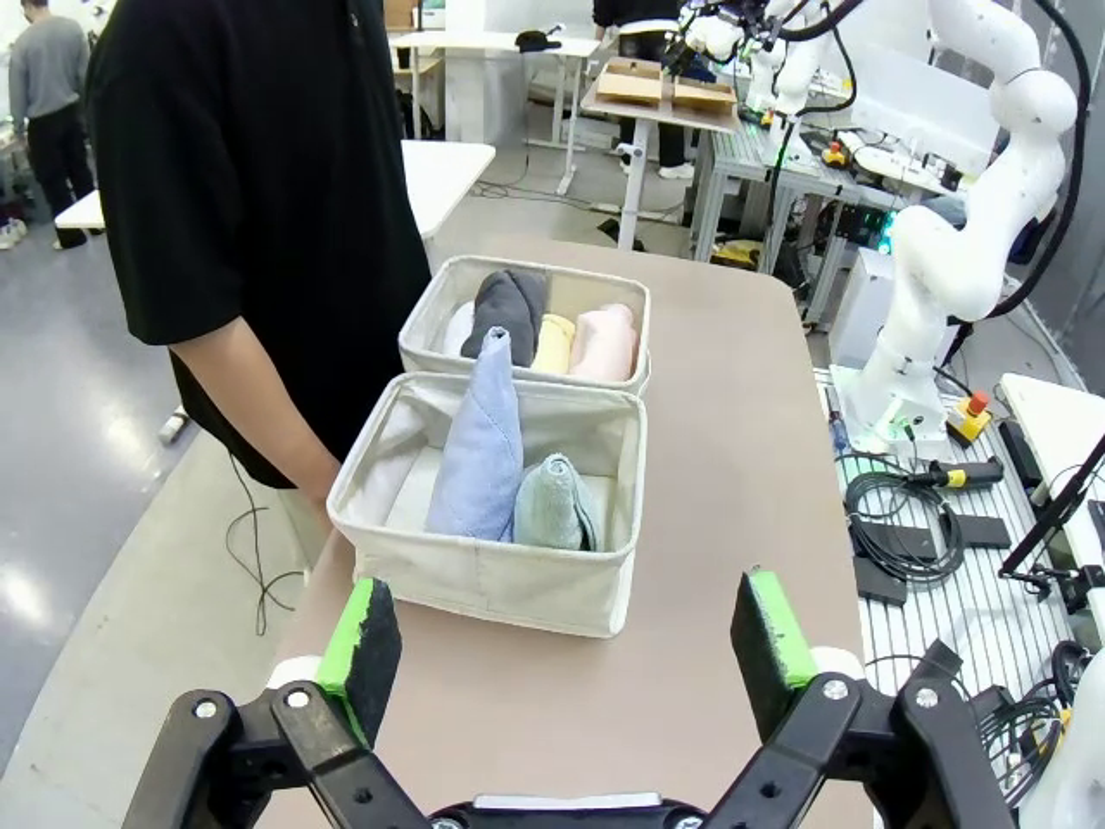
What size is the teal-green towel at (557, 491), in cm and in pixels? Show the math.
Physical size: about 8.1 cm
Opposite edges: (557, 455), (557, 548)
Size in pixels = 548 - 455 = 93 px
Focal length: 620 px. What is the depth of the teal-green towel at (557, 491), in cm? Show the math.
Distance = focal length * physical size / size in pixels = 620 * 8.1 / 93 = 54.0 cm
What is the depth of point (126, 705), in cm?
122.2
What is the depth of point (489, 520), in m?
0.580
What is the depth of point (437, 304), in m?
0.801
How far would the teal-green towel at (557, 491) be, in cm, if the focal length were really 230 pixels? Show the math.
Distance = focal length * physical size / size in pixels = 230 * 8.1 / 93 = 20.0 cm
